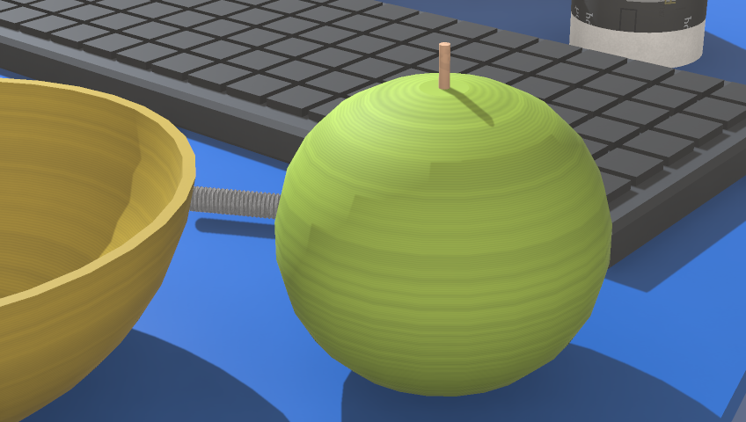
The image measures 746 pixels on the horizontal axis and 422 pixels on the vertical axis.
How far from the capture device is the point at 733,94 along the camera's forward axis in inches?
18.37

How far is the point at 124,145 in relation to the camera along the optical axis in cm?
36.2

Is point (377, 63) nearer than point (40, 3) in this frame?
Yes

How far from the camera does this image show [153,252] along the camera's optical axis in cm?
29.5

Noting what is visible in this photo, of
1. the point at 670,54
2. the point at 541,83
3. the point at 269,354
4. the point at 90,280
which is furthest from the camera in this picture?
the point at 670,54

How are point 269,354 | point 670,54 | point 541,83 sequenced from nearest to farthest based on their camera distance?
point 269,354, point 541,83, point 670,54

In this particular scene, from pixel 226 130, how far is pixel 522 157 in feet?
0.634

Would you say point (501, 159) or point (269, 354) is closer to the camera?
point (501, 159)

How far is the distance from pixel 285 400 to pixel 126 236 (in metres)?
0.062

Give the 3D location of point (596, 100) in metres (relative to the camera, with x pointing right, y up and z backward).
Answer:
(0.074, 0.037, -0.462)

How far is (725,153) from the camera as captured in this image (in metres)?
0.429

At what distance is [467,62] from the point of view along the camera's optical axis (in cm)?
49.8

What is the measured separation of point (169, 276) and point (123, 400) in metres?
0.063

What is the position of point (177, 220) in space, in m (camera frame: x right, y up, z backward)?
(-0.043, -0.002, -0.304)

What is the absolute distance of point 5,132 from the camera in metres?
0.380

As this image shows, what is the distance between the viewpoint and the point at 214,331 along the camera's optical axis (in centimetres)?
35.9

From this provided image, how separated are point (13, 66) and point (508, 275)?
30.7 centimetres

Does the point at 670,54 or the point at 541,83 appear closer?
the point at 541,83

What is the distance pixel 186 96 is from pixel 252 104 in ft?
0.085

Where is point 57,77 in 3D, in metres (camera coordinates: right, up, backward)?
(-0.118, 0.050, -0.524)

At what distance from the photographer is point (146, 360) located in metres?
0.346

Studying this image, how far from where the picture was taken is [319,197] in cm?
30.2

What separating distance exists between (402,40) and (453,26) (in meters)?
0.026
